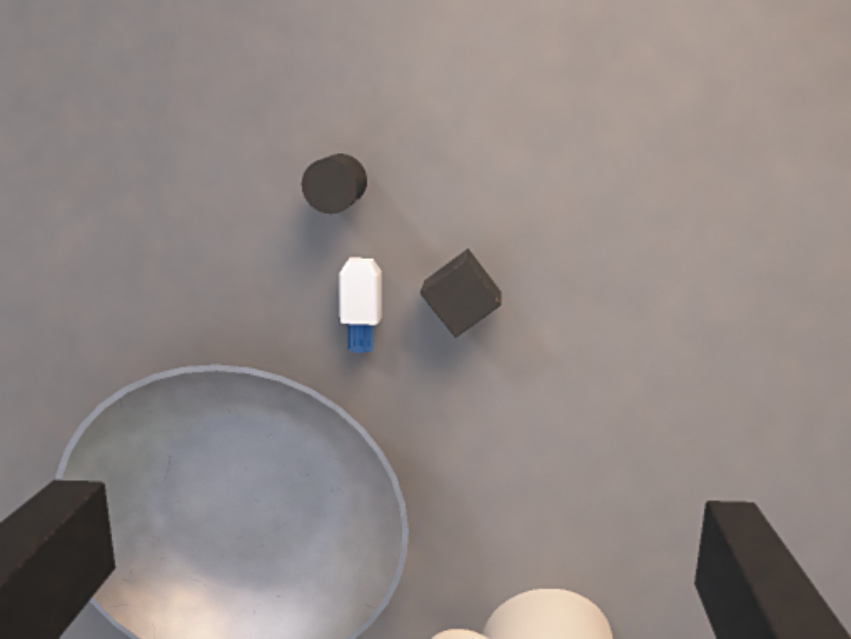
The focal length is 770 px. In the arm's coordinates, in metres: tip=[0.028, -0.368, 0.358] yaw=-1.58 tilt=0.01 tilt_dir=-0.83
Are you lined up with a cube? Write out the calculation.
Cube: at (461, 292)
Where the gripper would land: (468, 222)
Error right in the image ≈ -0.002 m
Error up in the image ≈ -0.029 m
Image right, in the arm's axes = (cos(yaw), sin(yaw)) = (cos(-1.58), sin(-1.58)) = (-0.009, -1.000)
Image up, in the arm's axes = (-sin(yaw), cos(yaw)) = (1.000, -0.009)
Move = error right × image right + error up × image up = -0.002 × (-0.009, -1.000) + (-0.029) × (1.000, -0.009) = (-0.029, 0.002) m
New position = tip + move = (0.028, -0.368) + (-0.029, 0.002) = (-0.001, -0.366) m
Length of the move = √((-0.029)² + 0.002²) = 0.029 m
Lined up (within 0.02 m)? 0.029 ≥ 0.02, so no
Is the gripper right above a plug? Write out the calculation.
Plug: at (361, 302)
Where the gripper would land: (468, 222)
Error right in the image ≈ -0.050 m
Error up in the image ≈ -0.038 m
Image right, in the arm's axes = (cos(yaw), sin(yaw)) = (cos(-1.58), sin(-1.58)) = (-0.009, -1.000)
Image up, in the arm's axes = (-sin(yaw), cos(yaw)) = (1.000, -0.009)
Move = error right × image right + error up × image up = -0.050 × (-0.009, -1.000) + (-0.038) × (1.000, -0.009) = (-0.038, 0.050) m
New position = tip + move = (0.028, -0.368) + (-0.038, 0.050) = (-0.010, -0.318) m
Length of the move = √((-0.038)² + 0.050²) = 0.063 m
Lined up (within 0.02 m)? 0.063 ≥ 0.02, so no
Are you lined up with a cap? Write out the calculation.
Cap: at (334, 182)
Where the gripper would land: (468, 222)
Error right in the image ≈ -0.058 m
Error up in the image ≈ 0.019 m
Image right, in the arm's axes = (cos(yaw), sin(yaw)) = (cos(-1.58), sin(-1.58)) = (-0.009, -1.000)
Image up, in the arm's axes = (-sin(yaw), cos(yaw)) = (1.000, -0.009)
Move = error right × image right + error up × image up = -0.058 × (-0.009, -1.000) + 0.019 × (1.000, -0.009) = (0.020, 0.058) m
New position = tip + move = (0.028, -0.368) + (0.020, 0.058) = (0.048, -0.310) m
Length of the move = √(0.020² + 0.058²) = 0.061 m
Lined up (within 0.02 m)? 0.061 ≥ 0.02, so no
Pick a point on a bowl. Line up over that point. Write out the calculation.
Bowl: at (241, 518)
Where the gripper would land: (468, 222)
Error right in the image ≈ -0.118 m
Error up in the image ≈ -0.163 m
Image right, in the arm's axes = (cos(yaw), sin(yaw)) = (cos(-1.58), sin(-1.58)) = (-0.009, -1.000)
Image up, in the arm's axes = (-sin(yaw), cos(yaw)) = (1.000, -0.009)
Move = error right × image right + error up × image up = -0.118 × (-0.009, -1.000) + (-0.163) × (1.000, -0.009) = (-0.162, 0.119) m
New position = tip + move = (0.028, -0.368) + (-0.162, 0.119) = (-0.134, -0.249) m
Length of the move = √((-0.162)² + 0.119²) = 0.201 m
Already lined up (within 0.02 m)? 0.201 ≥ 0.02, so no
